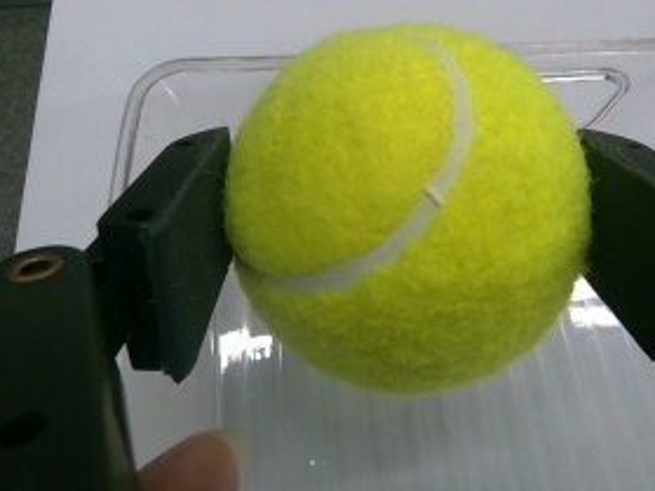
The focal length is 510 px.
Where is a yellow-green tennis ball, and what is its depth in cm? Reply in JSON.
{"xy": [407, 191], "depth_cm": 7.7}
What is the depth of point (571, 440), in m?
0.150
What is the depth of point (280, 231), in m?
0.087
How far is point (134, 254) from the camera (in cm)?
7.4
